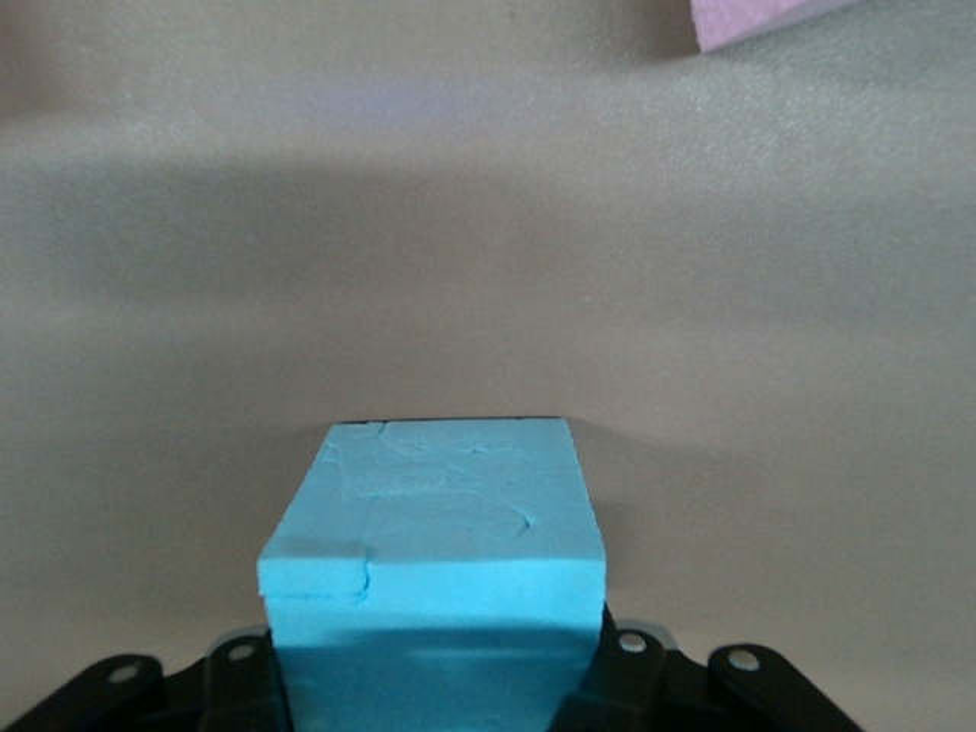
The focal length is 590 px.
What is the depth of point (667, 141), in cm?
13.3
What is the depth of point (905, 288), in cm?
14.4
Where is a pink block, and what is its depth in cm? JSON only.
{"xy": [712, 26], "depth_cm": 11.7}
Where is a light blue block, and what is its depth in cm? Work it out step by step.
Location: (432, 568)
Edge pixels: (258, 574), (604, 574)
Size in the image = 604 - 258 = 346 px
Physical size ≈ 6.1 cm
Distance = focal length · physical size / size in the image = 590 · 6.1 / 346 = 10.4 cm
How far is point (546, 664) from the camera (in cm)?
11.1
